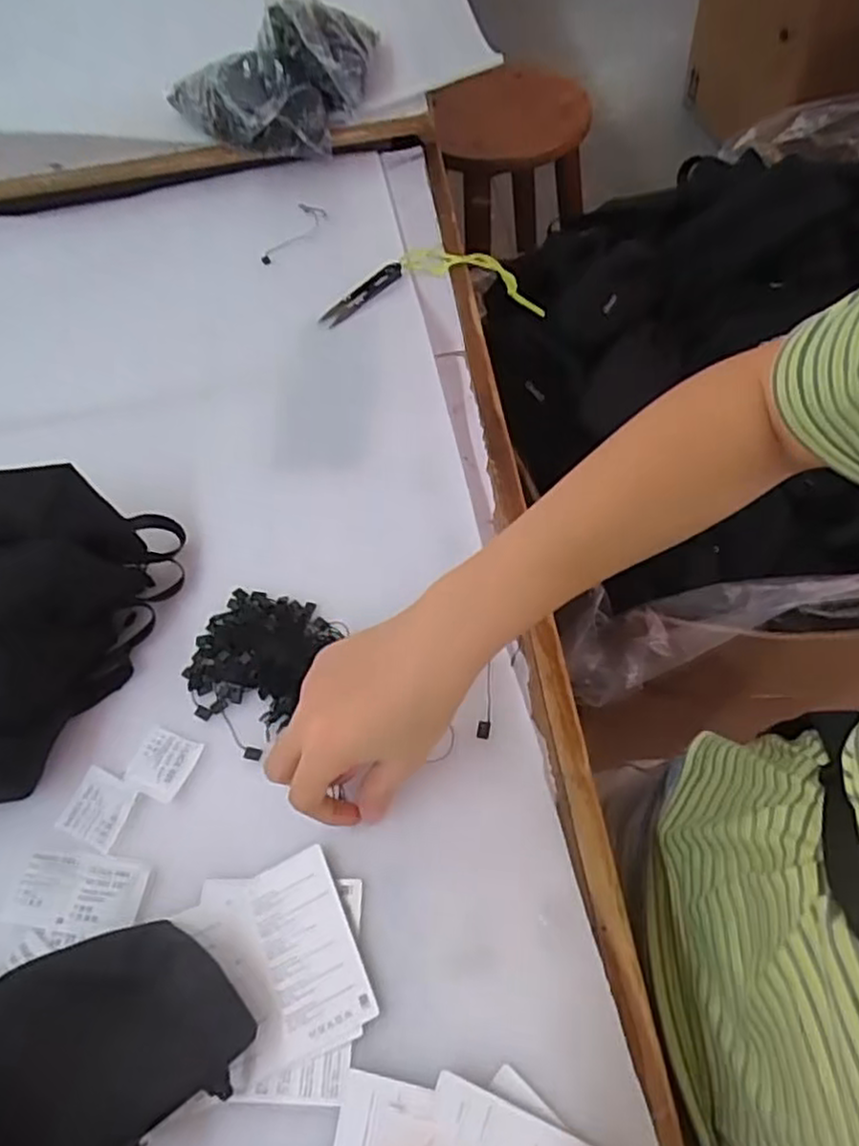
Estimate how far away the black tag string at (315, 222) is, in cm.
71.0
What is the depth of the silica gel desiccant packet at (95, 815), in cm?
42.4
